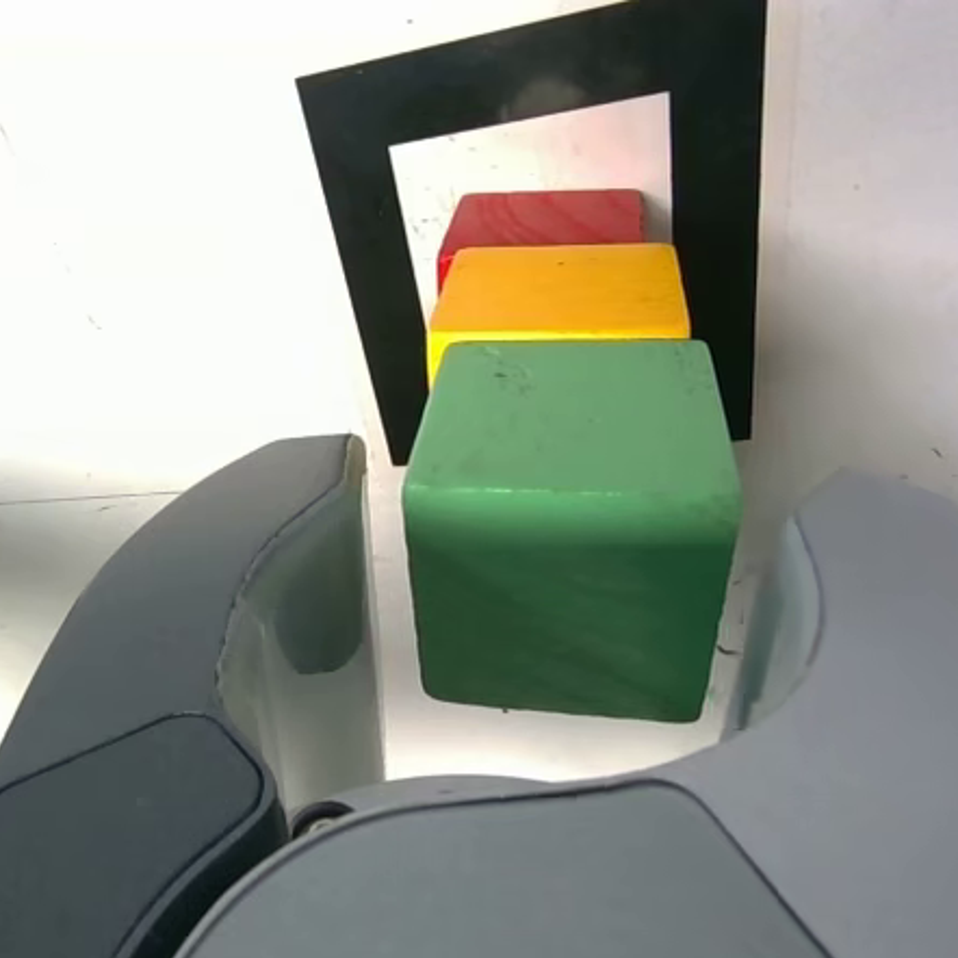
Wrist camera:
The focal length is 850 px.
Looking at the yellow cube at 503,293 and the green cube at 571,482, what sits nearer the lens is the green cube.
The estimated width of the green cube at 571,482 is 3.8 cm.
